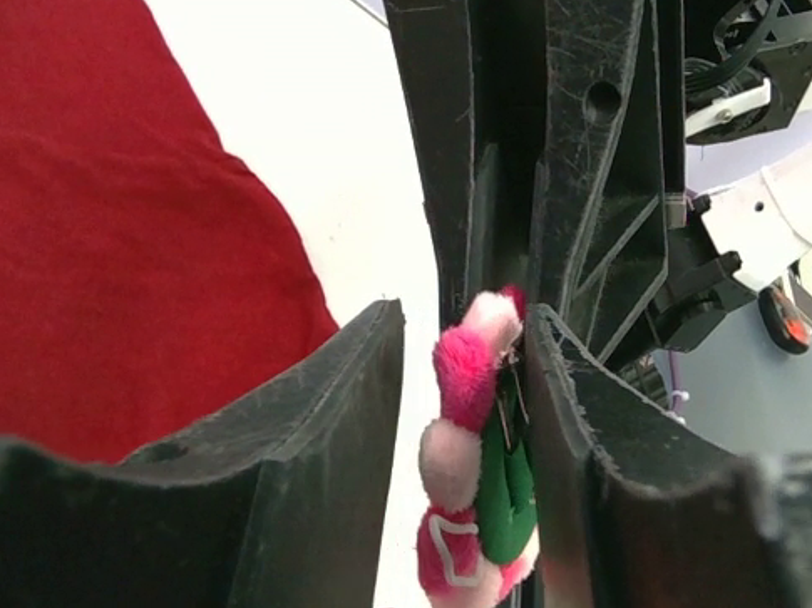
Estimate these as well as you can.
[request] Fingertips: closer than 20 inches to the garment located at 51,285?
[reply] Yes.
